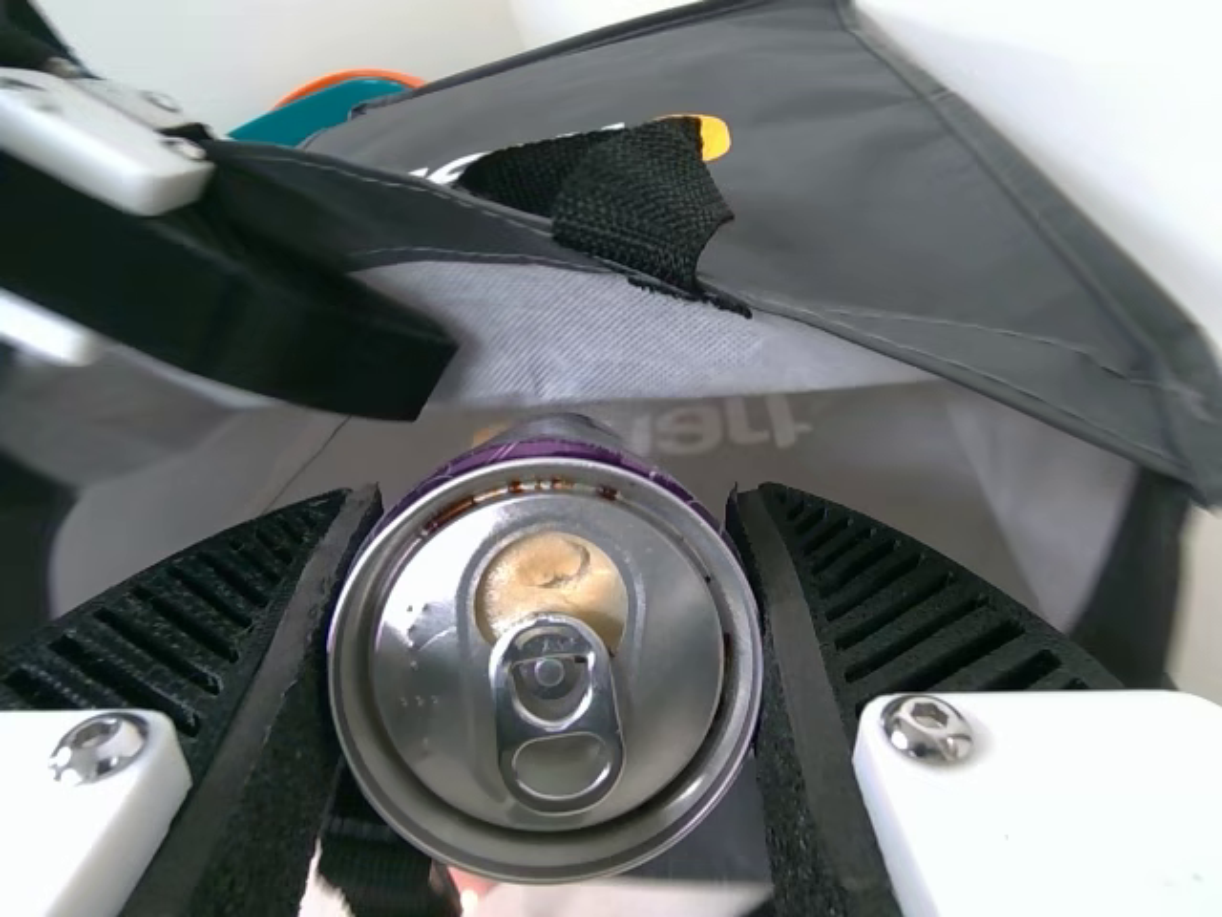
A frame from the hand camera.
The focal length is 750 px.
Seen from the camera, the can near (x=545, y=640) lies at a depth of 9 cm.
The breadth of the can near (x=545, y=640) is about 6 cm.
